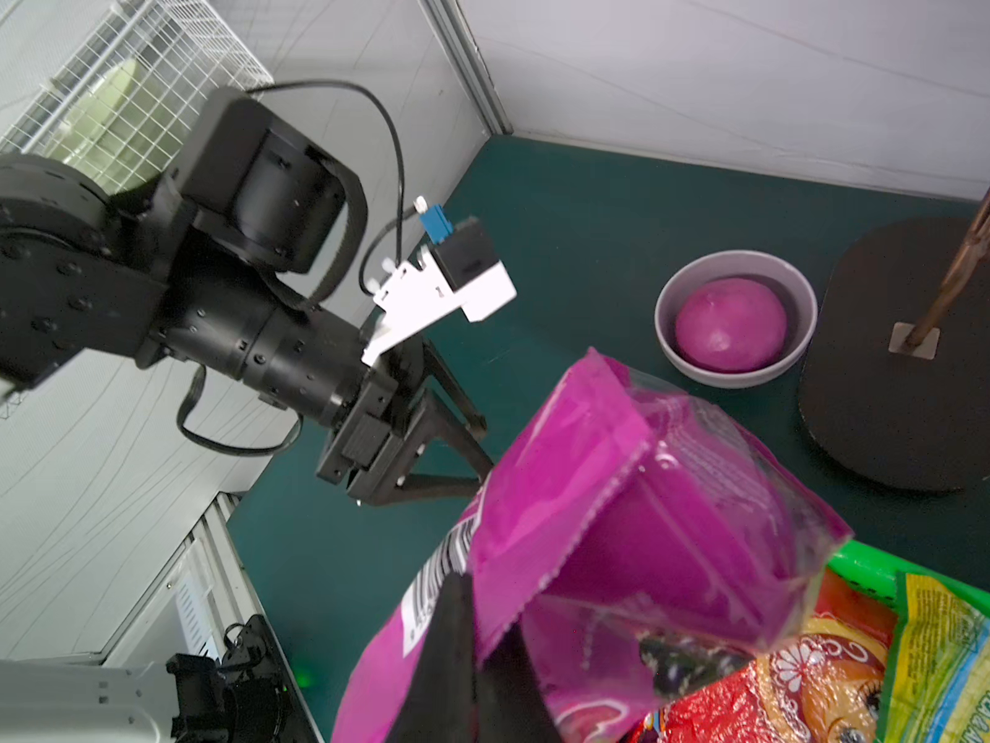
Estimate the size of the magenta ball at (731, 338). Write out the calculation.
True size ≈ 7.6 cm
Edge pixels: (731, 278), (731, 372)
Size in the image = 372 - 278 = 94 px
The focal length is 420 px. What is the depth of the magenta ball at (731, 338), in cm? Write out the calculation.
Depth = focal length * true size / size in the image = 420 * 7.6 / 94 = 34.0 cm
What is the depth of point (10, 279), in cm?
14.8
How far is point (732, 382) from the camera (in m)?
0.343
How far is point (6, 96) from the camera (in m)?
0.378
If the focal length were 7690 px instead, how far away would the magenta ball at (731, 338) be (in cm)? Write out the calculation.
Depth = focal length * true size / size in the image = 7690 * 7.6 / 94 = 621.7 cm
